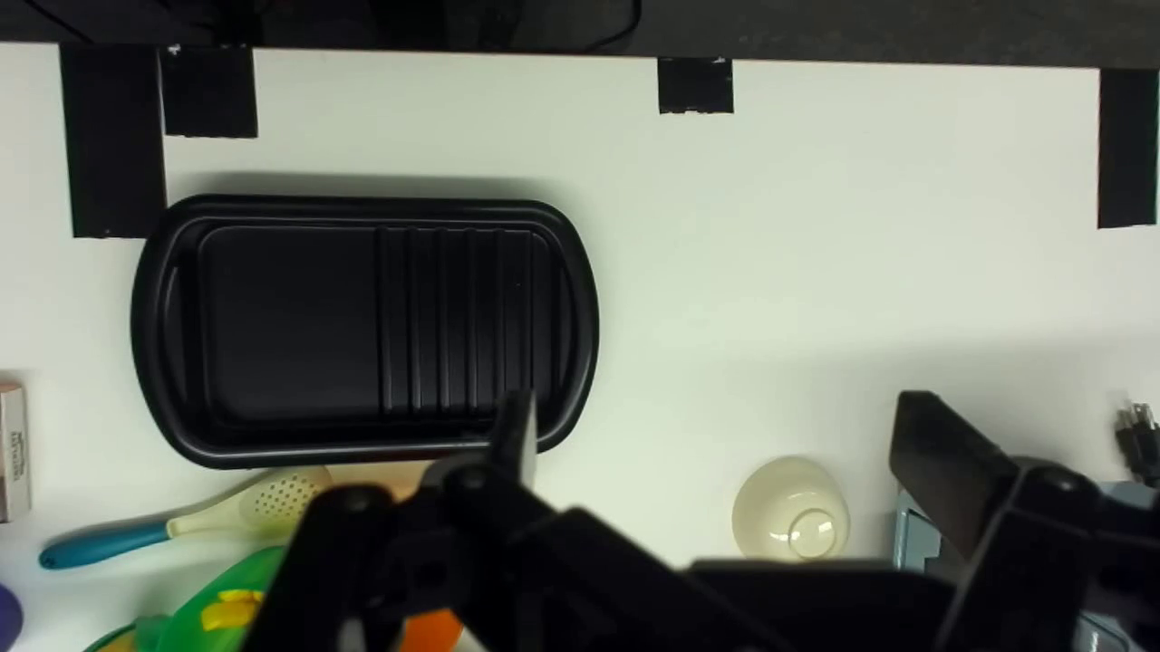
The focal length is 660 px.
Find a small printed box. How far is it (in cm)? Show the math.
Position in the image: (13, 454)
Opposite edges: (15, 381), (15, 520)
Span in the image = 520 - 381 = 139 px
True span ≈ 7.8 cm
Distance = focal length * true span / span in the image = 660 * 7.8 / 139 = 37.0 cm
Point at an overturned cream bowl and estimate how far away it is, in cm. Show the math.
Position in the image: (789, 506)
Opposite edges: (732, 508), (847, 508)
Span in the image = 847 - 732 = 115 px
True span ≈ 7.6 cm
Distance = focal length * true span / span in the image = 660 * 7.6 / 115 = 43.6 cm
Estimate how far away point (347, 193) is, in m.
0.397
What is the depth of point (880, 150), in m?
0.447
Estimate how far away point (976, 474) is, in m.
0.126
